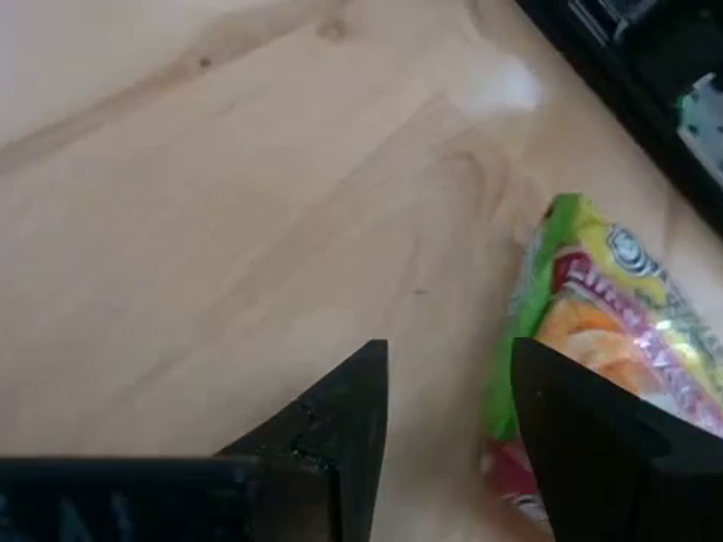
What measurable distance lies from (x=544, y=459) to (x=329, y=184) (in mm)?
85

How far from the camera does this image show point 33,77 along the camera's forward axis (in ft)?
0.334

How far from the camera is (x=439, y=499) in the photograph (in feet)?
0.362

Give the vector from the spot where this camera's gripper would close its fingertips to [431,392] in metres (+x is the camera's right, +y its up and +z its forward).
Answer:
(-0.002, -0.011, 0.013)

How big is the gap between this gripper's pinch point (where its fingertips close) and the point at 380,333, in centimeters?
2.0

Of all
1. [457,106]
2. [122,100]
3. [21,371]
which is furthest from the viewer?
[457,106]

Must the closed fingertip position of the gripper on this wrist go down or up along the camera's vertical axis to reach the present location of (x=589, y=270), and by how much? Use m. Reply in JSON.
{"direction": "up", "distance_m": 0.019}

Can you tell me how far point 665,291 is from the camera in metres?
0.150

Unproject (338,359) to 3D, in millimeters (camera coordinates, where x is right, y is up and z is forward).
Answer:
(-5, -20, 112)

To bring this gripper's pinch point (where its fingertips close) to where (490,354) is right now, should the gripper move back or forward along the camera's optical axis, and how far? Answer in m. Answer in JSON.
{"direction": "forward", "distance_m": 0.030}

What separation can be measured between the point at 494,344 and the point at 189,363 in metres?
0.085

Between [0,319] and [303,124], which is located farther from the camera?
[303,124]

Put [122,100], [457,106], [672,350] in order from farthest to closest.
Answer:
[457,106]
[672,350]
[122,100]

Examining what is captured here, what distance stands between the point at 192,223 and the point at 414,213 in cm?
6.5

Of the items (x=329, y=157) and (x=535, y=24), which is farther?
(x=535, y=24)

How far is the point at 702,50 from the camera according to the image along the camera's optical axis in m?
0.250

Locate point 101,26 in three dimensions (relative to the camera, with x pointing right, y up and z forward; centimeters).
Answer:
(-5.9, 5.5, 11.5)

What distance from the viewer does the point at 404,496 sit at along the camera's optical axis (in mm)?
106

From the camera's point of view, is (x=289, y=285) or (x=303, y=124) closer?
(x=289, y=285)

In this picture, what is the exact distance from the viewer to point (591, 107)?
0.253 meters

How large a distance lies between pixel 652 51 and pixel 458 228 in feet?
0.676

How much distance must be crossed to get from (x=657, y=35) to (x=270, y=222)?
0.872 ft

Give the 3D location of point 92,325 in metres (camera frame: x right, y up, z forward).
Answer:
(-0.047, -0.010, 0.089)

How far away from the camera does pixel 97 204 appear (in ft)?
0.321

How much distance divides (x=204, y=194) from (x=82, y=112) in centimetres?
2.8

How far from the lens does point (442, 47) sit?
193 mm

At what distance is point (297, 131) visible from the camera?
13.3 cm
